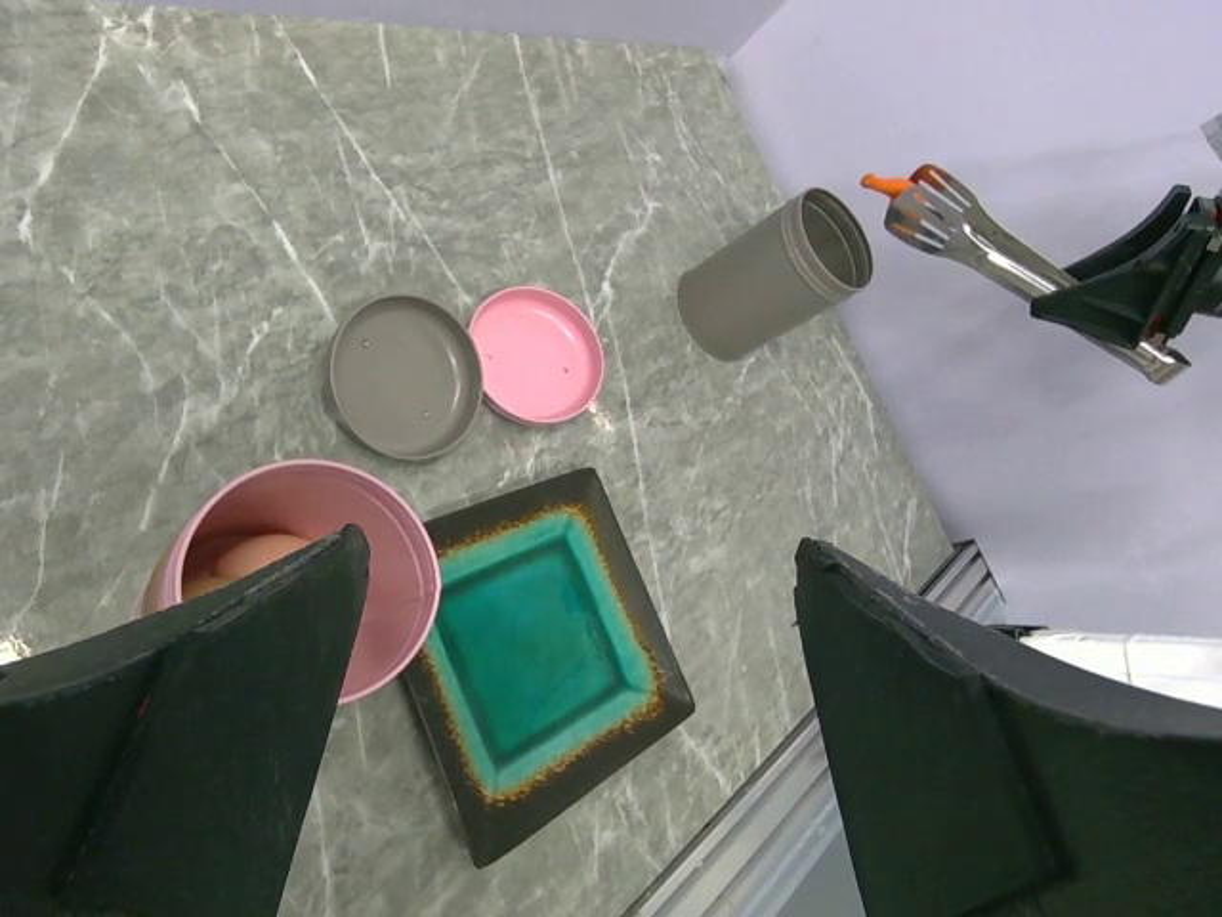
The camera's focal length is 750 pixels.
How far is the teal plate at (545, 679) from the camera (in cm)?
50.5
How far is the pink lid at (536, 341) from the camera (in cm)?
61.5
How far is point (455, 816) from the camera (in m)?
0.465
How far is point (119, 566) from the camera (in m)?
0.397
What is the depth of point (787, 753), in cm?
65.4
